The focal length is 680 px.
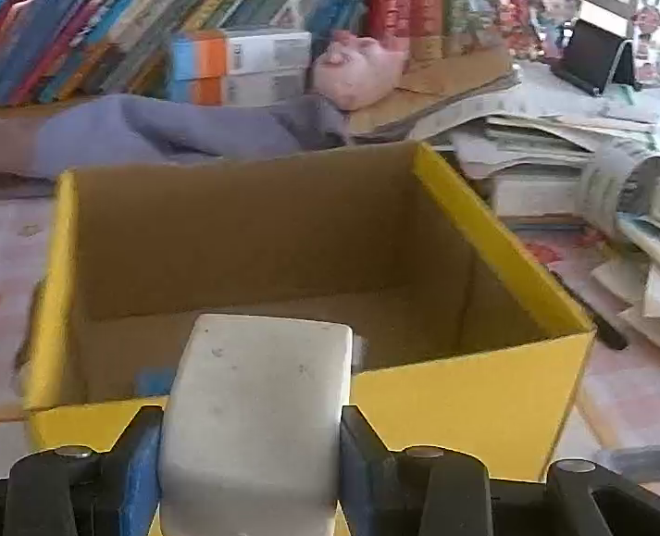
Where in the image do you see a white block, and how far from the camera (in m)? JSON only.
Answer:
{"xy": [255, 429], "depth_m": 0.128}

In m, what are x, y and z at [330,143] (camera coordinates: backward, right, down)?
(-0.673, 0.002, -0.122)

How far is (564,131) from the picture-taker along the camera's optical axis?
22.97 inches

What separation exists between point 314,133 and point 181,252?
277 mm

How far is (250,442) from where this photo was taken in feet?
0.413

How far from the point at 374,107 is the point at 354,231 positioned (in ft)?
0.893

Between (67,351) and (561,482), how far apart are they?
282 mm

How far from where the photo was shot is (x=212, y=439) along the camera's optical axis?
0.412ft

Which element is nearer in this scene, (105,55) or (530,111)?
(530,111)

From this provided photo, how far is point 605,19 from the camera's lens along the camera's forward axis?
2.497 feet

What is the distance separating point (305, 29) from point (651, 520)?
735 millimetres

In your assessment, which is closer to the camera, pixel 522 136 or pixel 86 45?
pixel 522 136

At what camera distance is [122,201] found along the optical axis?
424 millimetres

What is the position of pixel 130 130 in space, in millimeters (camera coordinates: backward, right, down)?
(-641, -191, -134)

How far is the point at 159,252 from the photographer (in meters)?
0.452

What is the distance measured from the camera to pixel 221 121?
2.224ft

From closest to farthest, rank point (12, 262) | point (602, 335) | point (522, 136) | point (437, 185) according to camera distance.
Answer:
point (437, 185) → point (602, 335) → point (12, 262) → point (522, 136)

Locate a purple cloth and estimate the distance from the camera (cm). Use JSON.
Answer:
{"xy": [130, 142], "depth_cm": 63.6}

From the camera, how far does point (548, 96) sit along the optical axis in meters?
0.645
